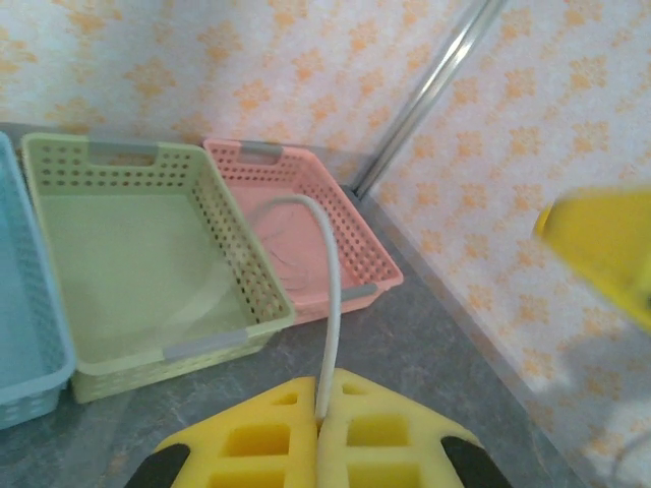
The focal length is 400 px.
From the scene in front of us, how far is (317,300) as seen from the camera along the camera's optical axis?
18.16 inches

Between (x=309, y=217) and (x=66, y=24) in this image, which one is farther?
(x=309, y=217)

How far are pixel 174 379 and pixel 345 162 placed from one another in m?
0.550

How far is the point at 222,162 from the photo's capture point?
612mm

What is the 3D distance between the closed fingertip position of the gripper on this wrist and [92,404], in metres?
0.349

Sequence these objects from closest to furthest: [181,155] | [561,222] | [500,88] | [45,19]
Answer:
[561,222] < [45,19] < [181,155] < [500,88]

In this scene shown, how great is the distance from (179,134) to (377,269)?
1.127 feet

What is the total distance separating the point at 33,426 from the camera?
32.4cm

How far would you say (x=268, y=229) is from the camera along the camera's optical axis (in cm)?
62.9

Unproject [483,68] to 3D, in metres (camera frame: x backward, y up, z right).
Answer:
(-0.686, 0.305, 0.282)

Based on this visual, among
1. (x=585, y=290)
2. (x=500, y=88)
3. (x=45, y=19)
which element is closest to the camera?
(x=45, y=19)

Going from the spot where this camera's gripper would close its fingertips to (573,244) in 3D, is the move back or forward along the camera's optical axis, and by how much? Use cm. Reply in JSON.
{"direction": "forward", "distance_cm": 3.7}

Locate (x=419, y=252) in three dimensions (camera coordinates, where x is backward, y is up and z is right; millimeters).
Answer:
(-821, -16, 203)

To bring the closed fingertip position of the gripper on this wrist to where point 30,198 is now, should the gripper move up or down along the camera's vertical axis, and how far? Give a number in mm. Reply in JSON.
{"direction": "up", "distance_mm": 79}

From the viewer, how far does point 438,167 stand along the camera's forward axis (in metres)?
0.771

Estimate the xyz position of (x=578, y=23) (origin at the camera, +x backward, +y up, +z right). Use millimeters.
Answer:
(-584, 326, 379)

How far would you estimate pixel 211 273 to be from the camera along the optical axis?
512 millimetres

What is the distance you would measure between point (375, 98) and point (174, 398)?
0.579m

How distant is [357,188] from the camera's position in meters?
0.887

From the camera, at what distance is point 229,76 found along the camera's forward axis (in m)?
0.522

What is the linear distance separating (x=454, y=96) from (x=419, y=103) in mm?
64

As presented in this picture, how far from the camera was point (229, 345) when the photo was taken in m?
0.373

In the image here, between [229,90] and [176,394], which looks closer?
[176,394]

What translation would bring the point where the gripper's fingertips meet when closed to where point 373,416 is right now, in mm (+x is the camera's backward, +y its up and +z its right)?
(23, 4, 8)

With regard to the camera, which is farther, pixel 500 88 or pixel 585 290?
pixel 500 88

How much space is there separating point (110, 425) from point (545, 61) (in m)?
0.749

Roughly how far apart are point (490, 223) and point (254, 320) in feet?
1.528
